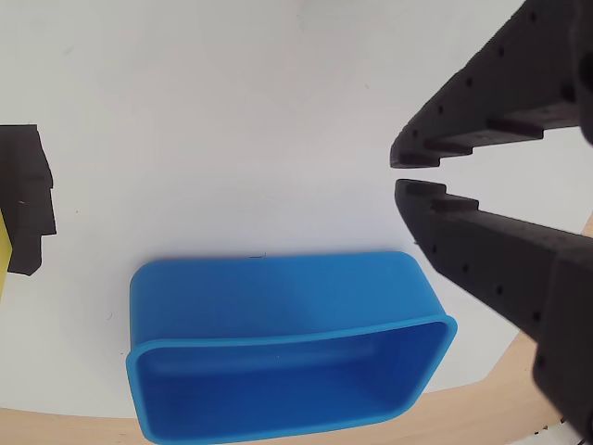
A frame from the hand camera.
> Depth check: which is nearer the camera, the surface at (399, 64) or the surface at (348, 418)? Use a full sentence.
Between the surface at (399, 64) and the surface at (348, 418), the one more in the foreground is the surface at (399, 64).
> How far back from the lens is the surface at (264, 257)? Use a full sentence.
Judging by eye, the surface at (264, 257) is 28.7 centimeters from the camera.
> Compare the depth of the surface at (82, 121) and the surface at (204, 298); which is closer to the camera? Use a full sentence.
Of the surface at (82, 121) and the surface at (204, 298), the lower depth value goes to the surface at (82, 121).
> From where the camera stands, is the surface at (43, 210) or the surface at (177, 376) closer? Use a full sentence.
Depth-wise, of the surface at (43, 210) and the surface at (177, 376), the nearer is the surface at (43, 210).
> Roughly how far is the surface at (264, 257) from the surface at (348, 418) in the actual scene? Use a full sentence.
The straight-line distance between the surface at (264, 257) and the surface at (348, 418) is 19.1 centimeters.
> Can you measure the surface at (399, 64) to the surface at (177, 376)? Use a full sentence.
The direct distance between the surface at (399, 64) and the surface at (177, 376) works out to 34.1 centimeters.
